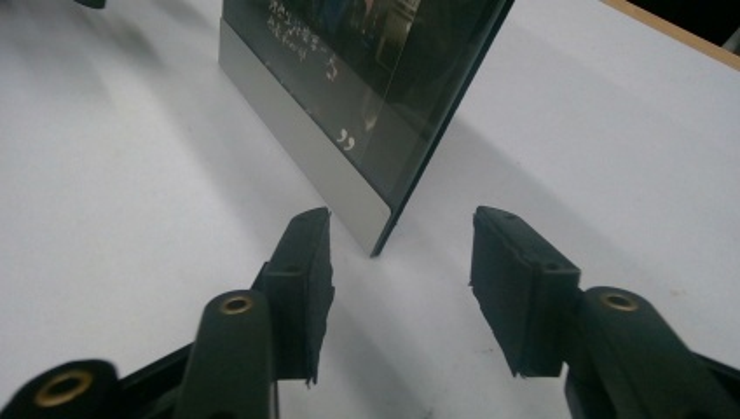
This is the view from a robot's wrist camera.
Is it the spot at pixel (426,203) or the spot at pixel (608,297) that's farther from the camera? Reply in plain English. I'd go with the spot at pixel (426,203).
At what distance from the camera does the spot at pixel (367,367) appear? Roughly is fine. Reply in plain English. Its depth is about 5 inches.
how far away is the spot at pixel (156,67) from the camera in this shot
Roughly is fine. Reply in plain English. About 9 inches.
